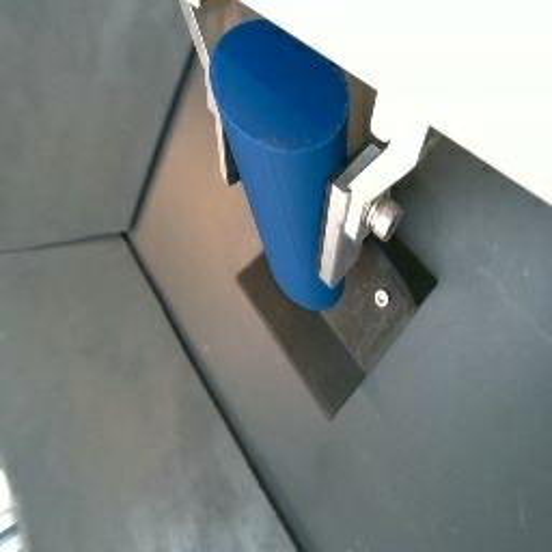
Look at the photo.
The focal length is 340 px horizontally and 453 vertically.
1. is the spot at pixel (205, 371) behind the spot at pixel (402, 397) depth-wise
yes
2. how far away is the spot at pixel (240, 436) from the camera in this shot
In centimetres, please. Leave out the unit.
36.1
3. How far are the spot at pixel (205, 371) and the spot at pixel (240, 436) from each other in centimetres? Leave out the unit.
6.6
